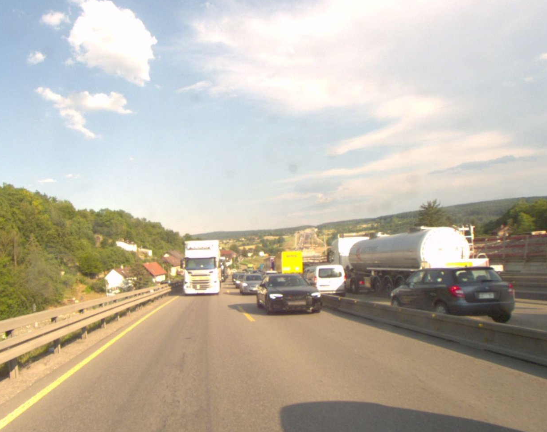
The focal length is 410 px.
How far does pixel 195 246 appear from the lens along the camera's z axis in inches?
1105

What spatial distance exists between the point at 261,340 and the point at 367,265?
50.4ft

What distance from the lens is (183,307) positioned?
19.2m

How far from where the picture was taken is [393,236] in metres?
22.2

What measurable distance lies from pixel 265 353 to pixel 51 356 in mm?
4587

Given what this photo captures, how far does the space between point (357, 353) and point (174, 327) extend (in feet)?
20.2

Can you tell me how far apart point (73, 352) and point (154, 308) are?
1089 centimetres

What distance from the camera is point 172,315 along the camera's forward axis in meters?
15.3

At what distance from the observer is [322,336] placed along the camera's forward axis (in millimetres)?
9979

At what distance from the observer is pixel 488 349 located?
750 cm

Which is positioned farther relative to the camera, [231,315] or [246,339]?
[231,315]

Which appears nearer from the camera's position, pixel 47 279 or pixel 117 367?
pixel 117 367

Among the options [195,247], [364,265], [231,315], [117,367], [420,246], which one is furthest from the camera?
[195,247]

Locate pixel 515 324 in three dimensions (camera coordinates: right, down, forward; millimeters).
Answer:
(5686, 2689, 10640)

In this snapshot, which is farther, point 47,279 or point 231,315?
point 47,279

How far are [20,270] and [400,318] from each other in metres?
72.8

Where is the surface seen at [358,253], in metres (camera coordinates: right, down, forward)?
(4.77, 2.34, 25.32)

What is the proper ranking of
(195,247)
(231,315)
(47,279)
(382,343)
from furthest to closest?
1. (47,279)
2. (195,247)
3. (231,315)
4. (382,343)

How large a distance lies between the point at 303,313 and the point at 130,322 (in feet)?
21.3

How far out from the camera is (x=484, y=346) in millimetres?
7646

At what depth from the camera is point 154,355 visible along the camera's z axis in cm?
767

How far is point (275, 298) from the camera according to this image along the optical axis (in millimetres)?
14238

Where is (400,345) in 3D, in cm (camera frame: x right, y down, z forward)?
(256, 274, 871)
